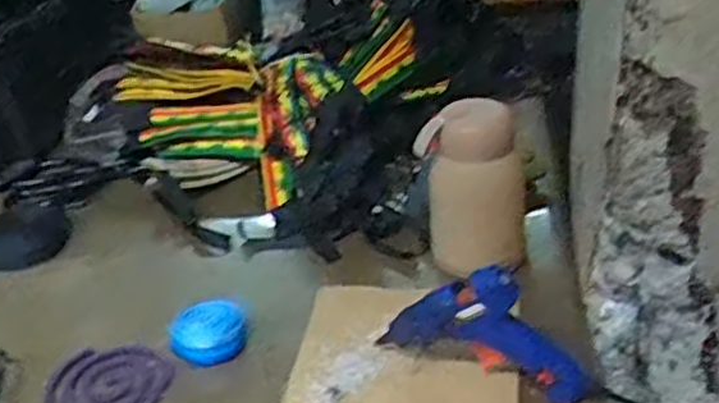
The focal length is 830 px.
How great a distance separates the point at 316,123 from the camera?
29.58 inches

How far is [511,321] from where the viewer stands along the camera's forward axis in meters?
0.539

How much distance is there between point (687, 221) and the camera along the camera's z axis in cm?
47.9

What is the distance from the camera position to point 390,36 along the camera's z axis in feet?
3.065

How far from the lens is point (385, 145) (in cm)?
78.7

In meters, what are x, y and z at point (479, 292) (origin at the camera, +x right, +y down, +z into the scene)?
(0.075, 0.057, 0.523)

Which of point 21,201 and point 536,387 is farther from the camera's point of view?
point 21,201

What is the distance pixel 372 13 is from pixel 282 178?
0.949 feet

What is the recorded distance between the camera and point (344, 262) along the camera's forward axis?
2.286 feet

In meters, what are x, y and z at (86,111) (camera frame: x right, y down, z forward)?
(-0.308, -0.101, 0.931)

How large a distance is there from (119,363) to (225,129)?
1.046 feet

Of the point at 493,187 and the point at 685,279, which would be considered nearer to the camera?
the point at 685,279

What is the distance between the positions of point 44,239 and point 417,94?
41.1cm

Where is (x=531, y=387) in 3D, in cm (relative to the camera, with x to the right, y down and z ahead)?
(11.3, 12.2, 54.6)

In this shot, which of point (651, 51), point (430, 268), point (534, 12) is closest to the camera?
point (651, 51)

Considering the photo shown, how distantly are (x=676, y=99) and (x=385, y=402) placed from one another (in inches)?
10.71

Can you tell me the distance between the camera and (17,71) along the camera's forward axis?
0.892 metres

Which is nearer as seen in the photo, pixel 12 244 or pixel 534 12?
pixel 12 244

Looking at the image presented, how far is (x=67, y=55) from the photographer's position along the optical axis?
36.39 inches

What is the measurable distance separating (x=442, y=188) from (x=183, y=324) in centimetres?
23.1

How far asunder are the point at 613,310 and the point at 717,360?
0.094 metres

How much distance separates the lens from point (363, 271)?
68.5 centimetres

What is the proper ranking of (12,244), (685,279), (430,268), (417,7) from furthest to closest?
(417,7) > (12,244) > (430,268) > (685,279)
